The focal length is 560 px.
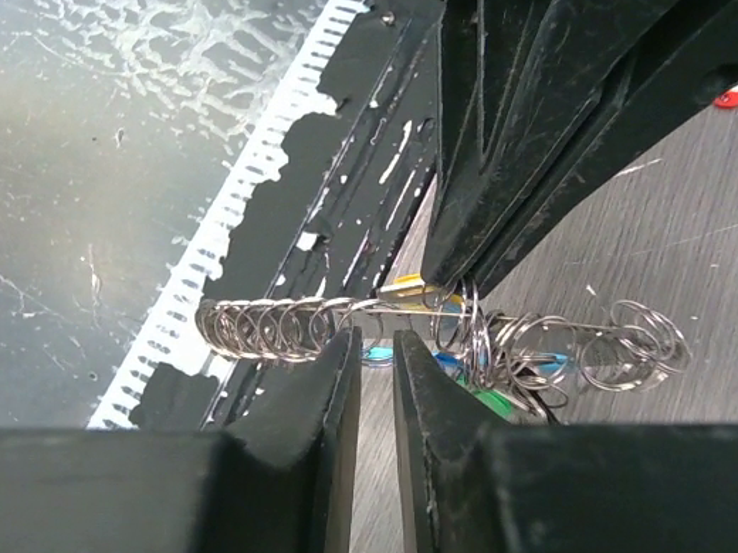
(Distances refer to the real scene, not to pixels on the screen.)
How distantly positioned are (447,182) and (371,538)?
0.733ft

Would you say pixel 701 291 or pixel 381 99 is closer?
pixel 701 291

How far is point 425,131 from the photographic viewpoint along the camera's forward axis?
372 millimetres

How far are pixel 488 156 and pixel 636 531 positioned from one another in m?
0.111

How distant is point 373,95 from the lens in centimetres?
38.5

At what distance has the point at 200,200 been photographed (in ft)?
1.249

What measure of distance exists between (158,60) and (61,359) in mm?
229

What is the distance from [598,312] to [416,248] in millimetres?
113

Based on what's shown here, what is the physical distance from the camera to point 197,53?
42.0cm

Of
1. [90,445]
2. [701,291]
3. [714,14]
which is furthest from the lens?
[701,291]

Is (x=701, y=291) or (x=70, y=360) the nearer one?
(x=701, y=291)

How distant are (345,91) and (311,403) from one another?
13.09 inches

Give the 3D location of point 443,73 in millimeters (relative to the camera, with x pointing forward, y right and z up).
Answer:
(153, 21, 56)

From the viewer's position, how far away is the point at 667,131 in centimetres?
11.4

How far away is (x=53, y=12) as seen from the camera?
45.6 cm

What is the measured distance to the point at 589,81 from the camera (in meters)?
0.106

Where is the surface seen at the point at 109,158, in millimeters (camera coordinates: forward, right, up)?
(403, -186, 85)

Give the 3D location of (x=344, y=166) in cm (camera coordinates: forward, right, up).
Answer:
(37.2, -1.6, 7.3)

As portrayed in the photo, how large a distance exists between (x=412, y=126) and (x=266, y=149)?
0.332ft

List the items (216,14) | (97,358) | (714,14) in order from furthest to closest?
(216,14)
(97,358)
(714,14)

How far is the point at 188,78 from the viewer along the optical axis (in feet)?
1.359

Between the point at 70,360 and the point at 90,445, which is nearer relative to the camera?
the point at 90,445

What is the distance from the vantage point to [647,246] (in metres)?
0.325
